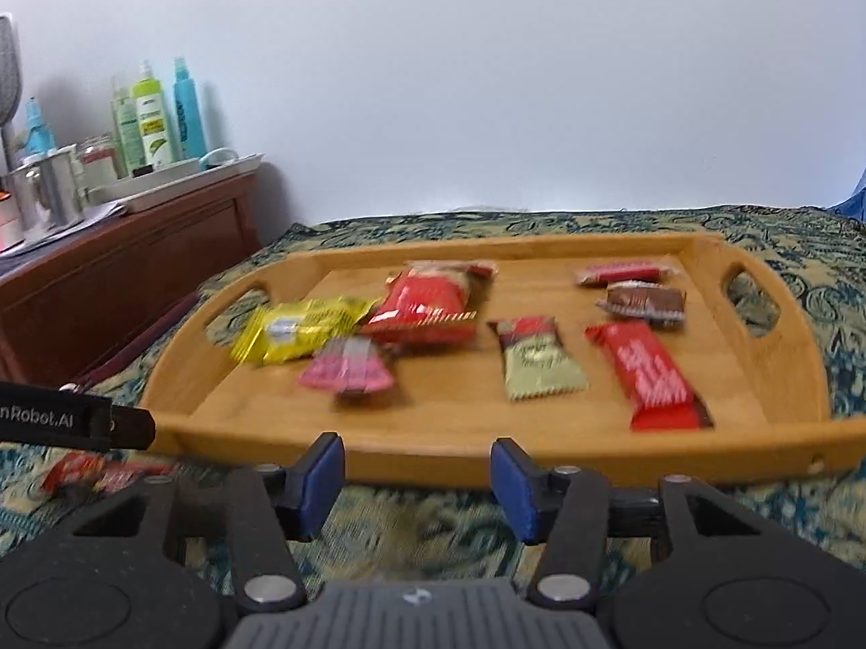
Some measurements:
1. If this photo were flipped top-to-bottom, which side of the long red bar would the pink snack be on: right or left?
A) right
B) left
B
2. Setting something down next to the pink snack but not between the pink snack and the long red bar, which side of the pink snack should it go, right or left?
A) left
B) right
A
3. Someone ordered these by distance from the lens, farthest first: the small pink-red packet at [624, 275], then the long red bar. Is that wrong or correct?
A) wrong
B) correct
B
